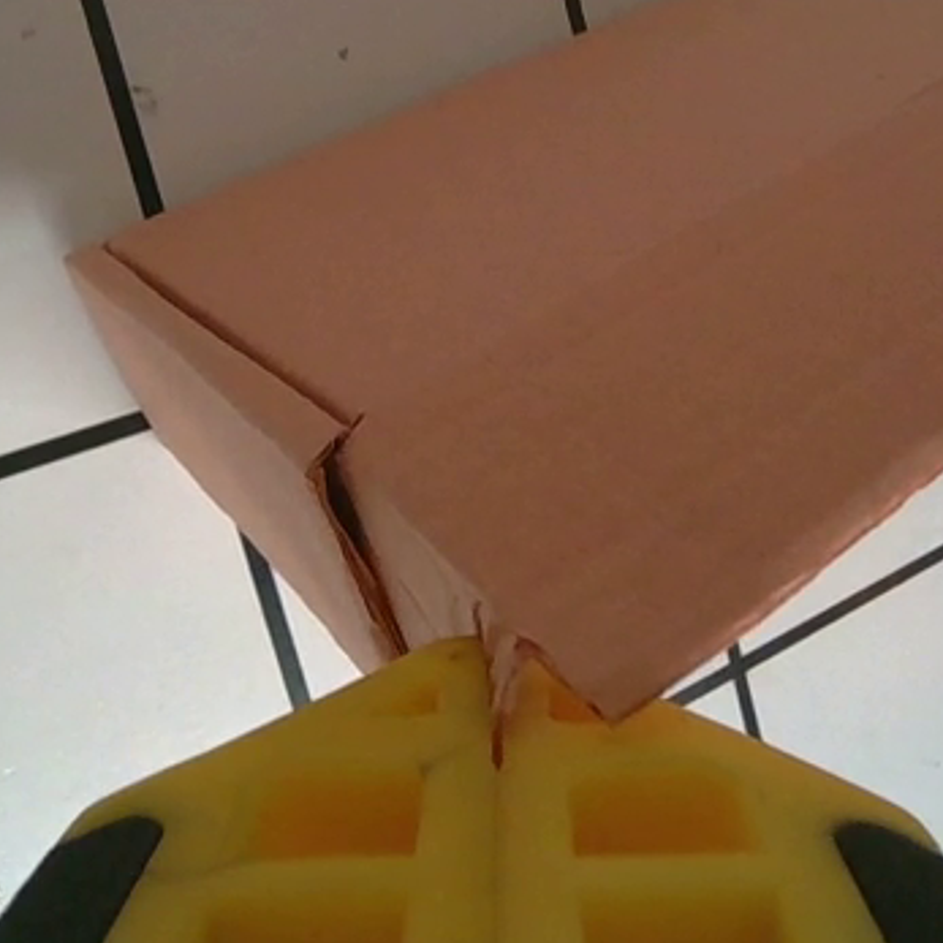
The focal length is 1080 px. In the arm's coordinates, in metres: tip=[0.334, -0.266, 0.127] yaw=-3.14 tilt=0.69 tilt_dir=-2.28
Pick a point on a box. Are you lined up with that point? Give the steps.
Box: at (561, 362)
Where the gripper would land if it went straight down: (372, 634)
Error right in the image: about 0.013 m
Error up in the image: about 0.030 m
Image right, in the arm's axes = (cos(yaw), sin(yaw)) = (cos(-3.14), sin(-3.14)) = (-1.000, -0.002)
Image up, in the arm's axes = (-sin(yaw), cos(yaw)) = (0.002, -1.000)
Move = error right * image right + error up * image up = 0.013 * (-1.000, -0.002) + 0.030 * (0.002, -1.000) = (-0.013, -0.030) m
New position = tip + move = (0.334, -0.266) + (-0.013, -0.030) = (0.321, -0.296) m
Distance to move = sqrt((-0.013)^2 + (-0.030)^2) = 0.033 m
Lined up (within 0.02 m)? 0.033 >= 0.02, so no
